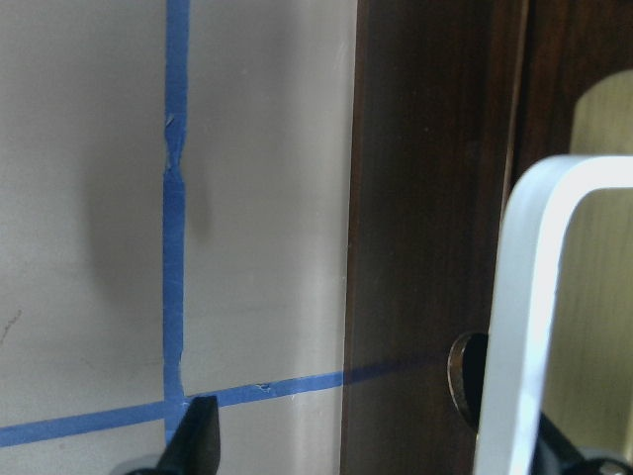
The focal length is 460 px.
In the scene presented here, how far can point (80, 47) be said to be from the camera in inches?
7.87

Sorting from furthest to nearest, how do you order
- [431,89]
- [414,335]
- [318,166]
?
1. [318,166]
2. [414,335]
3. [431,89]

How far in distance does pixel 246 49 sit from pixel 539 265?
18.0 centimetres

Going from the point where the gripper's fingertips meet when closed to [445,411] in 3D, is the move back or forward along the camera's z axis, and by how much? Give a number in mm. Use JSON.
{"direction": "forward", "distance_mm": 36}

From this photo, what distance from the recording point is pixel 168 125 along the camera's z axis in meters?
0.22

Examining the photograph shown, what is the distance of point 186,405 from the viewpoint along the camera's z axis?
0.25 meters

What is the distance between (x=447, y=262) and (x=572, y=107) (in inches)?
2.99

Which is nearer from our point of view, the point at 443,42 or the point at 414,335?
the point at 443,42

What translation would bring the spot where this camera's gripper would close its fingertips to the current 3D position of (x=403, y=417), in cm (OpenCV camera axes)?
(2.9, 3.0, 6.6)

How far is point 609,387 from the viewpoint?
0.12 m

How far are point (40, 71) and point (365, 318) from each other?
195mm

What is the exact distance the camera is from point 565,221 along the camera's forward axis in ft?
0.35

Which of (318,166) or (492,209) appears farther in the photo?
(318,166)

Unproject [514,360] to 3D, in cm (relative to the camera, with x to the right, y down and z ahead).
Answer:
(5.1, 3.2, 12.0)

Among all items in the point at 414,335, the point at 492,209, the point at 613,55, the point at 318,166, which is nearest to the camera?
the point at 613,55

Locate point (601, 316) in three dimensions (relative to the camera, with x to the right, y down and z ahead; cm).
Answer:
(7.5, 2.0, 12.1)

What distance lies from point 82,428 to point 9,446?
32mm

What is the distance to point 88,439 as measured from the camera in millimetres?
231

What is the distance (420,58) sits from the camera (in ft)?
0.64

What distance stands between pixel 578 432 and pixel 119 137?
0.21 metres

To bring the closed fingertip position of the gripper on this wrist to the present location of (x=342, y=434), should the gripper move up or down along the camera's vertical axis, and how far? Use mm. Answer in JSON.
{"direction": "down", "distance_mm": 68}

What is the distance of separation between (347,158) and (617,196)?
0.16 metres

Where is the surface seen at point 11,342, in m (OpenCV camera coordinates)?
(-0.141, 0.047, 0.210)

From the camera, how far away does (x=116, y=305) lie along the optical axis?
22.5 centimetres

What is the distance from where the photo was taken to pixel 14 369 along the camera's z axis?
0.695 ft

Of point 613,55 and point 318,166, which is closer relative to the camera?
point 613,55

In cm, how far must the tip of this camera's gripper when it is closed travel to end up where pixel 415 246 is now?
7.8
